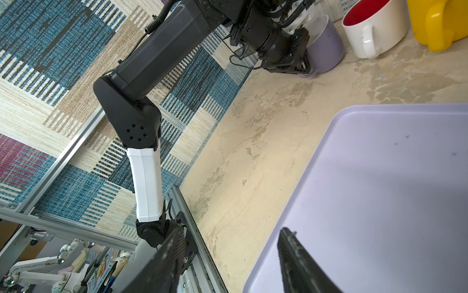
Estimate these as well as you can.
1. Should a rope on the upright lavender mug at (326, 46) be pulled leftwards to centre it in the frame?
yes
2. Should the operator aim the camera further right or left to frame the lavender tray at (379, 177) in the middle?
right
